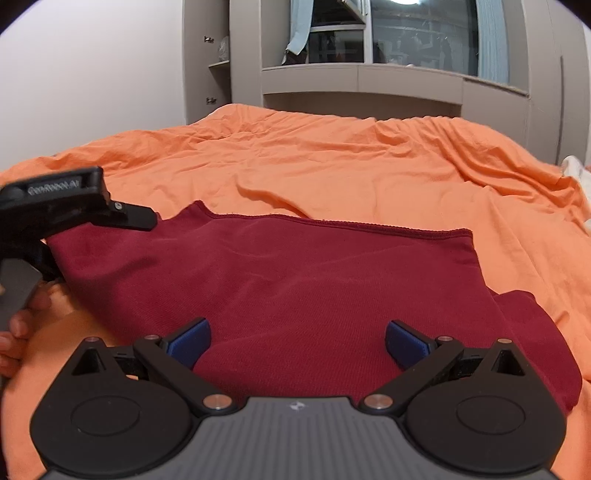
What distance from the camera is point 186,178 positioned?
1.964 ft

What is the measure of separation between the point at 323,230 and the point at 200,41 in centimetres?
225.6

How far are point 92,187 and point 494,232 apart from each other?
48.2 centimetres

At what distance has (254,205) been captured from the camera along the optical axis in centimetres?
46.0

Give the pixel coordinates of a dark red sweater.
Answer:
(296, 295)

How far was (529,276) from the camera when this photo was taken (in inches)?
9.73

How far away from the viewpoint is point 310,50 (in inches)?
78.55

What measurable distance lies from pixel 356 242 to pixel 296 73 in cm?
176.6

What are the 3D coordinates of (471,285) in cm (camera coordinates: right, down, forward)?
(16.1, 2.8, 21.7)

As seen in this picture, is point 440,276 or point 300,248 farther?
point 300,248

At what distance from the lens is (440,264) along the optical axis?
9.97 inches

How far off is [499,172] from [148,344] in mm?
811

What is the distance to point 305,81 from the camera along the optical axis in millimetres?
1576

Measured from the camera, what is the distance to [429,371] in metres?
0.07

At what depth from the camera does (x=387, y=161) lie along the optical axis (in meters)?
0.68

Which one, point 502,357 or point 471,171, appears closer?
point 502,357

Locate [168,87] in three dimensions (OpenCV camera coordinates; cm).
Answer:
(-94.2, -122.7, 155.1)
